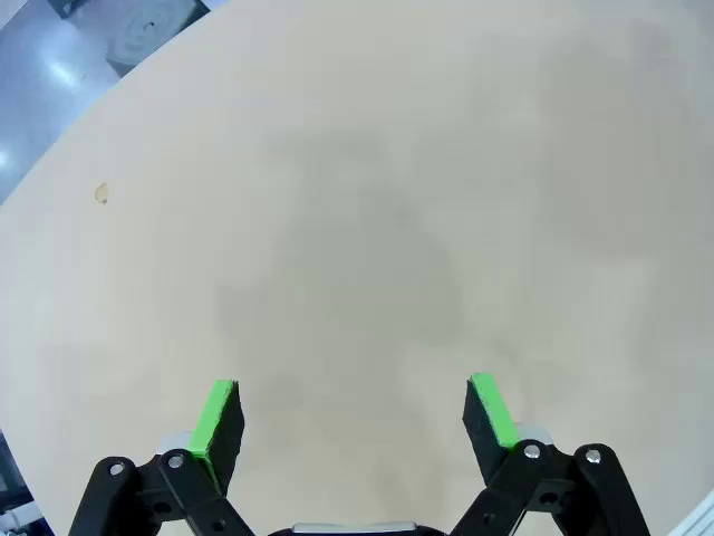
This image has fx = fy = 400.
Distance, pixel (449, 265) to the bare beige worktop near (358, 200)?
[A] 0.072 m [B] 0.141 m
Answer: A
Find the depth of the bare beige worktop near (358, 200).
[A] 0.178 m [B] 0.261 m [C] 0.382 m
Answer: B
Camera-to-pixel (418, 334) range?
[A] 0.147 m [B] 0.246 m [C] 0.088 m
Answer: B
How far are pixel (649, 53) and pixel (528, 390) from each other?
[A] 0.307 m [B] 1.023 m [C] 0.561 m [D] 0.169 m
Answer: A
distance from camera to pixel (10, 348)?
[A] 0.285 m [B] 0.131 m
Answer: A
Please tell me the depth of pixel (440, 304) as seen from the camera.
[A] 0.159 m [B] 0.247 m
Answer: B
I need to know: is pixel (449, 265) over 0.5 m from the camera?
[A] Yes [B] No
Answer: B
